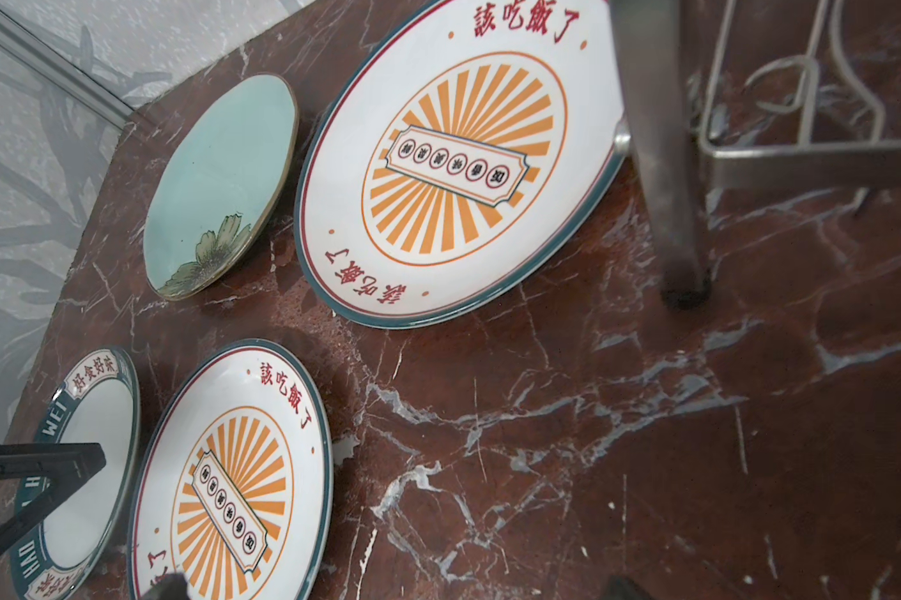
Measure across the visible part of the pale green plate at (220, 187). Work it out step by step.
True size ≈ 19.5 cm
Edge pixels: (161, 295), (278, 77)
Apparent size = √((278 - 161)² + (295 - 77)²) = 247 px
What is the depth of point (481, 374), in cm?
20.2
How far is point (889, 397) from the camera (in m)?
0.127
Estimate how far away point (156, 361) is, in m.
0.379
